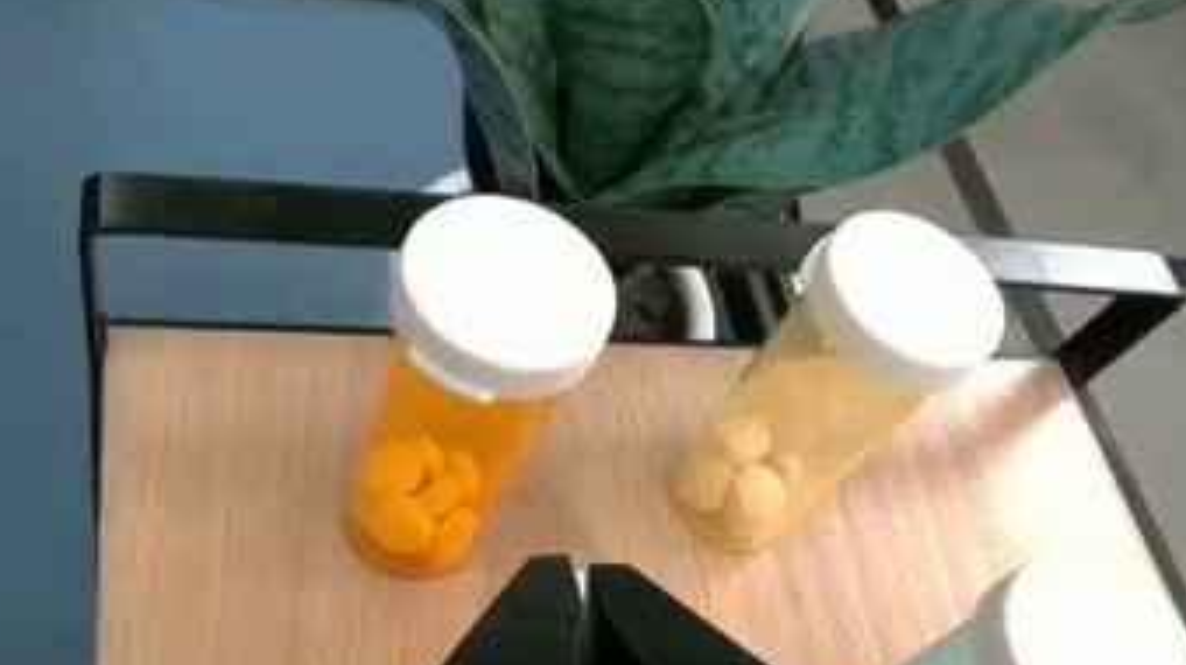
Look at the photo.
### For a two-finger grasp, how wide is the small pale bottle at pixel [893, 327] in metres? Number only.
0.023

### Depth reading at the orange bottle at pixel [505, 292] in metres? Number only.
0.138

